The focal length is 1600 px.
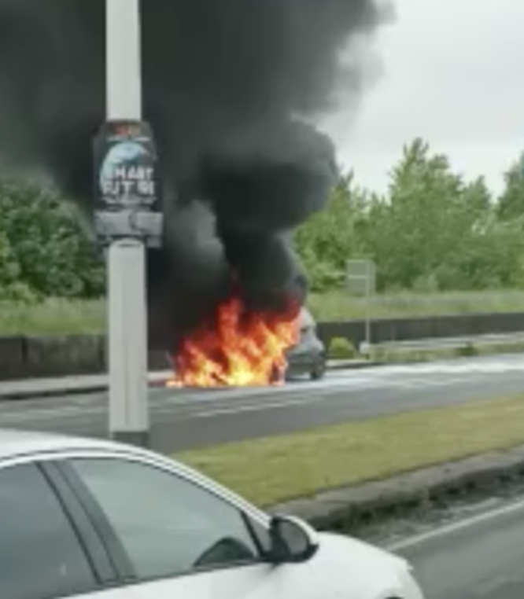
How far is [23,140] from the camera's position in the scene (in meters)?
34.4

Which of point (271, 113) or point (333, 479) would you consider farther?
point (271, 113)

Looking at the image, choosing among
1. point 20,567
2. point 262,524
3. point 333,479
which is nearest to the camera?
point 20,567

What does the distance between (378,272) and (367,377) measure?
1636 inches

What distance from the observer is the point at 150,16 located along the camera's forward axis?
35969mm

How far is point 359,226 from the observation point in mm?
77062

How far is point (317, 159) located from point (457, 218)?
38672 millimetres

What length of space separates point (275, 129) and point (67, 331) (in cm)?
690

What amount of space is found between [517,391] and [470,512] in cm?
1471

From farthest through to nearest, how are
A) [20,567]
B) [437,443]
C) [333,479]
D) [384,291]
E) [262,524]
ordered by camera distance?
[384,291], [437,443], [333,479], [262,524], [20,567]

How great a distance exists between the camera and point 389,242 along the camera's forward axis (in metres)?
75.1

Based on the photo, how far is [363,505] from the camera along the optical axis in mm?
11234

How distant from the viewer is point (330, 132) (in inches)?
1431

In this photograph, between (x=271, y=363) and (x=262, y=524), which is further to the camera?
(x=271, y=363)

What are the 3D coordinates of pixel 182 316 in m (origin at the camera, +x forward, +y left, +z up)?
(34.56, 1.71, -0.36)

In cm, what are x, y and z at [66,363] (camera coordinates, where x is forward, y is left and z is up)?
(3484, 425, -139)

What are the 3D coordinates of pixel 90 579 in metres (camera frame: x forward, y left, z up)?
(4.14, 0.44, -0.72)

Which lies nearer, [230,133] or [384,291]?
[230,133]

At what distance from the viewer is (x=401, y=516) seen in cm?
1161

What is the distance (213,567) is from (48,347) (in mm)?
30053

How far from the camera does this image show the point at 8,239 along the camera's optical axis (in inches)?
2058

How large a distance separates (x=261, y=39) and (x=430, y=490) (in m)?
25.0

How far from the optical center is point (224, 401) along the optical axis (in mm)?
26500
